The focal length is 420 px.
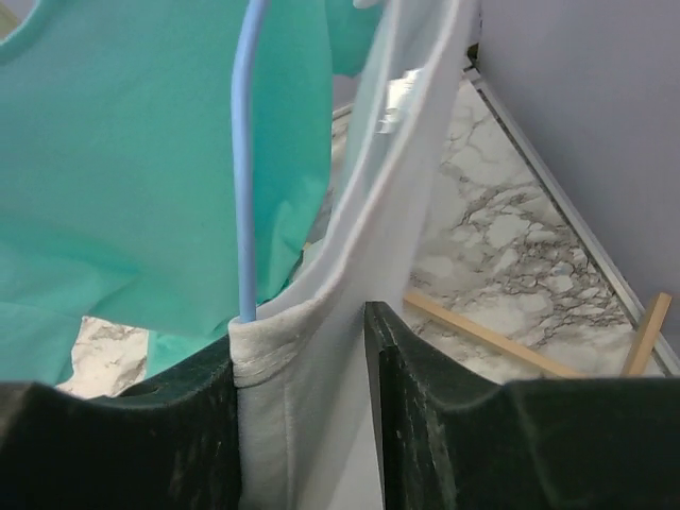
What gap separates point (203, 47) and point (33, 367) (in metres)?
0.285

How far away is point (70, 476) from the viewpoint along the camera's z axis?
0.036 meters

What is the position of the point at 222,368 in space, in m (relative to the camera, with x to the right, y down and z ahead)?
(-0.025, 0.023, 0.087)

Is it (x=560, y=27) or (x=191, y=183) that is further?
(x=560, y=27)

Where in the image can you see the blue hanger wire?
[244,159]

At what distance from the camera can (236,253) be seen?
483mm

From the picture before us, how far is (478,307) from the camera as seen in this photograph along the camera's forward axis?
53.2cm

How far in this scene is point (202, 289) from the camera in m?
0.487

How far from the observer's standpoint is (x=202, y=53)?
0.305 m

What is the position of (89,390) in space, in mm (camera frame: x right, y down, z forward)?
(-376, 199, 617)

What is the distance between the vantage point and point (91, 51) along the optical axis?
0.804 ft

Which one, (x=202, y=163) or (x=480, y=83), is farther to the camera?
(x=480, y=83)

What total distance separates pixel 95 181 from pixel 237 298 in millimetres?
261

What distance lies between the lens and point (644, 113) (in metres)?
0.401

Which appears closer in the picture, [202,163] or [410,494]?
[410,494]

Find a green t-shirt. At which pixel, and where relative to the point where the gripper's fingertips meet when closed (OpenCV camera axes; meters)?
(106, 159), offset (-0.160, -0.087, 0.145)

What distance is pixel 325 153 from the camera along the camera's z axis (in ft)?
1.581

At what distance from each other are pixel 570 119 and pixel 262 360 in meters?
0.555

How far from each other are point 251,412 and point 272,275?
0.480 meters

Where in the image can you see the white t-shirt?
(393, 159)
